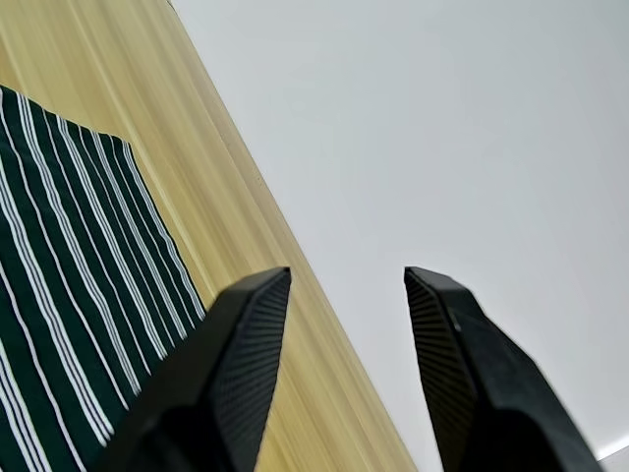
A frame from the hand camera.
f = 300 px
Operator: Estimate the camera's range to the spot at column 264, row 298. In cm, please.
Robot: 7.6 centimetres.
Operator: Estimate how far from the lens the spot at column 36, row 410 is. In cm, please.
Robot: 15.9 centimetres.
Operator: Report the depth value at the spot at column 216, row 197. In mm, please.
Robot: 462 millimetres.
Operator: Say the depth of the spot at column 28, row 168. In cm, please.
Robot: 22.4 centimetres.
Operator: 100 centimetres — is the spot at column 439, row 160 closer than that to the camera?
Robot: Yes.
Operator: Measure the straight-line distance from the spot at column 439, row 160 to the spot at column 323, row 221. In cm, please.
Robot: 26.9 centimetres.
